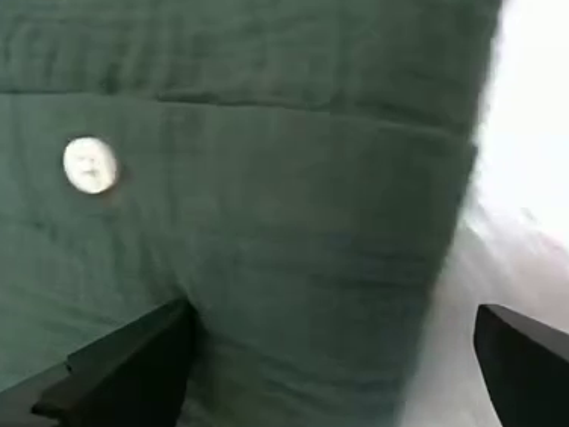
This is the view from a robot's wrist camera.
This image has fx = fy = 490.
Must the end effector translate rightward to align with the green cloth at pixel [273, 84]? no
How far ahead along the tool axis is the green cloth from the TCP? approx. 6 mm
